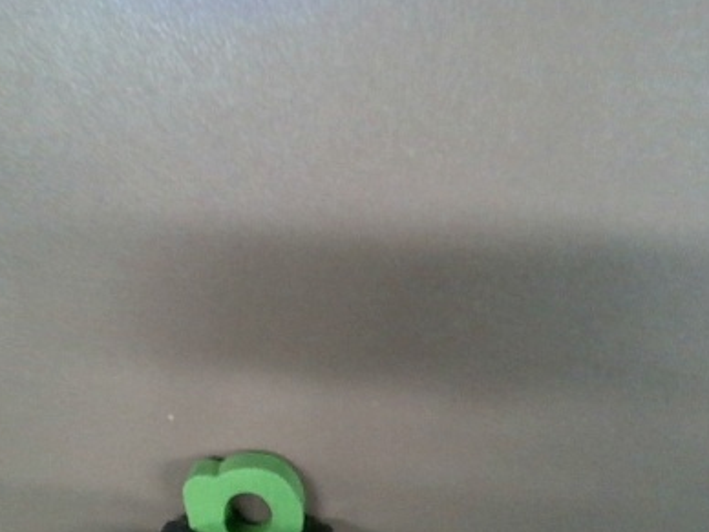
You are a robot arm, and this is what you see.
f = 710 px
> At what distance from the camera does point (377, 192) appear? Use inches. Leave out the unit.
5.8
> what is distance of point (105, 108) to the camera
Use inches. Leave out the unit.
5.5
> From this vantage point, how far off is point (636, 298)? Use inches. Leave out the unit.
6.0
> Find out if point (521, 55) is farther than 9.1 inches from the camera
Nope.
